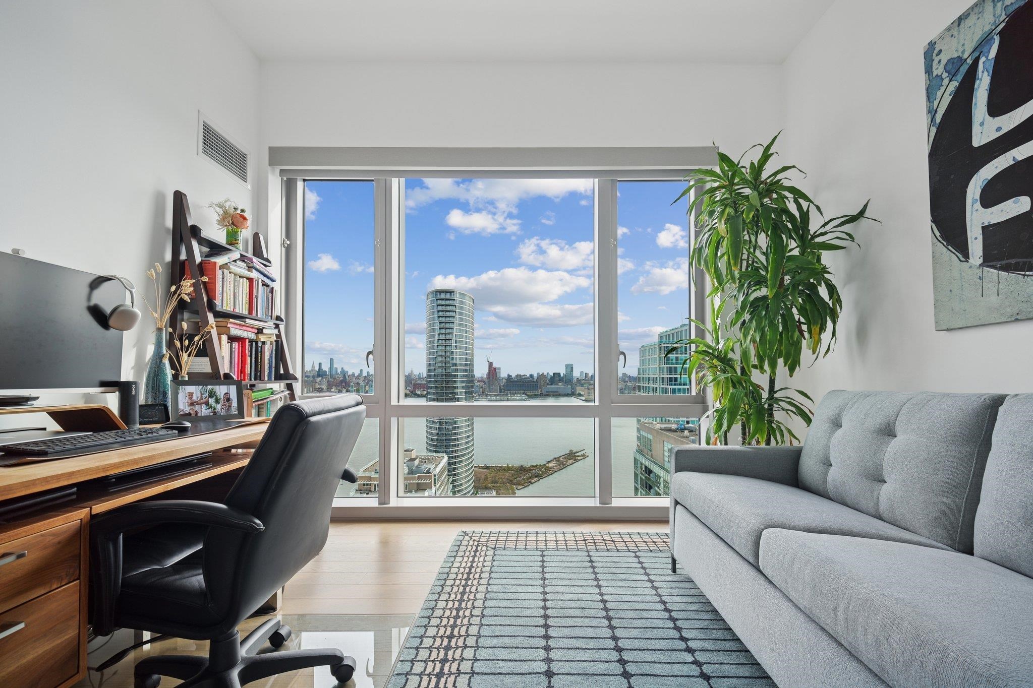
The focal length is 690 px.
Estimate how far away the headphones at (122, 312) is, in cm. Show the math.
Edge pixels: (116, 275), (116, 330)
Physical size ≈ 19.7 cm
Size in pixels = 330 - 275 = 55 px
Distance from the camera = focal length × physical size / size in pixels = 690 × 19.7 / 55 = 247.1 cm
